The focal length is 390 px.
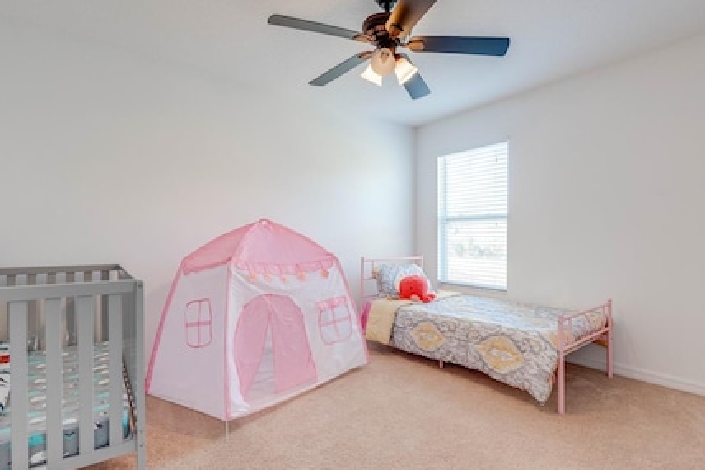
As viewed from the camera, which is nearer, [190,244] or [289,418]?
[289,418]

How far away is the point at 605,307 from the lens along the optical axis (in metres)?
2.62

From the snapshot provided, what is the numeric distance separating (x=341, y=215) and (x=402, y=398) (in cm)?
194

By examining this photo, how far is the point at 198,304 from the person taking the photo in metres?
2.35

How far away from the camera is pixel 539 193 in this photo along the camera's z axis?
3182 mm

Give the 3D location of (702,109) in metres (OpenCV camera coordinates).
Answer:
(2.21, -0.78, 2.25)

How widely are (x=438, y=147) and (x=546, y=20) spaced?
196 cm

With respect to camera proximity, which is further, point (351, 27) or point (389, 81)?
point (389, 81)

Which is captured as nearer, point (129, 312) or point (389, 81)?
point (129, 312)

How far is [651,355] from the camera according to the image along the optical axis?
8.11 feet

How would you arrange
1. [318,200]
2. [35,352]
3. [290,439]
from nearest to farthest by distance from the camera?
[290,439] → [35,352] → [318,200]

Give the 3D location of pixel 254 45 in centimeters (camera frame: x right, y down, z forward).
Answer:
(-63, -124, 267)

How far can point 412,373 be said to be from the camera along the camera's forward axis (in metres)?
2.85

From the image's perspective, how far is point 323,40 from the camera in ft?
8.36

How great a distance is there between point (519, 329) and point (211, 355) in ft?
6.07

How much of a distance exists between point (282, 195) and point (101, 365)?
6.17ft

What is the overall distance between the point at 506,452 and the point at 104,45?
11.4ft

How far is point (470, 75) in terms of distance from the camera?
2951mm

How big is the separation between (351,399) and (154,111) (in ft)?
8.03

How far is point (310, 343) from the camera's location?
8.61 feet

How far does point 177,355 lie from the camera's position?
2460 millimetres

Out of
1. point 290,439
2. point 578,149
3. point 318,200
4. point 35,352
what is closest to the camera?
point 290,439

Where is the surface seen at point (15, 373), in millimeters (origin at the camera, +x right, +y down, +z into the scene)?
(-1127, 473, 1421)
